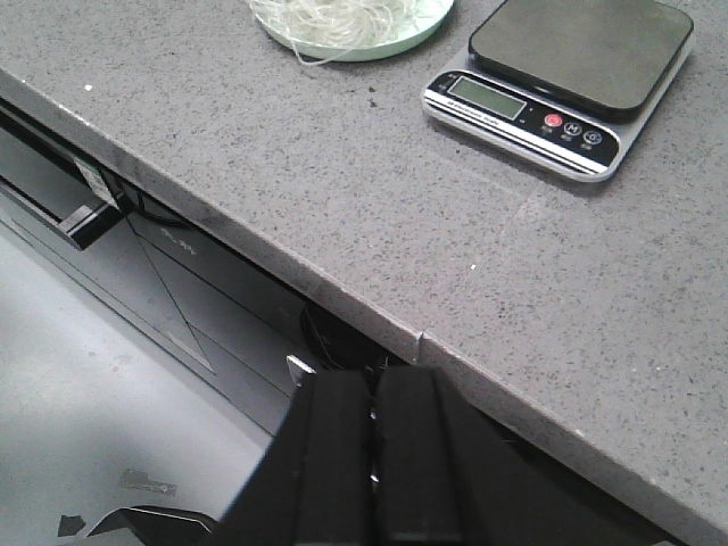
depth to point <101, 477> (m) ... 1.162
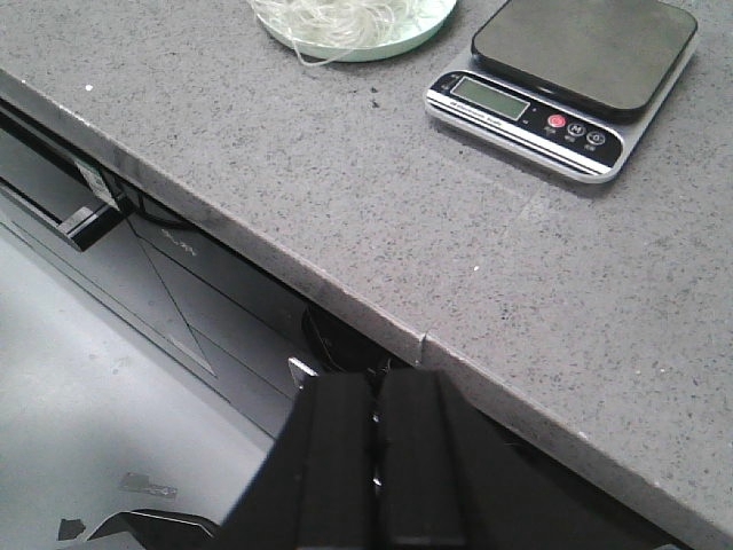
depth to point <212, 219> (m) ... 0.400
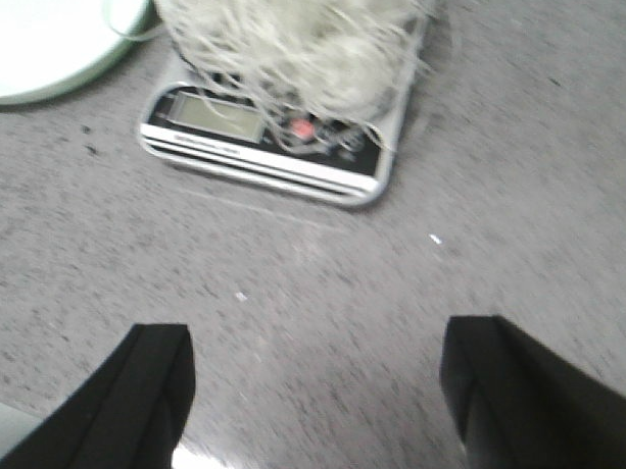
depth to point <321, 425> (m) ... 0.250
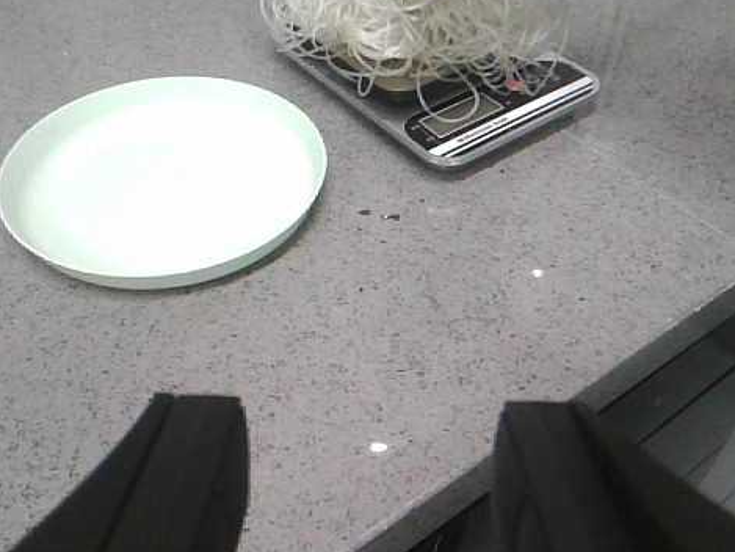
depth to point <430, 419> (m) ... 0.348
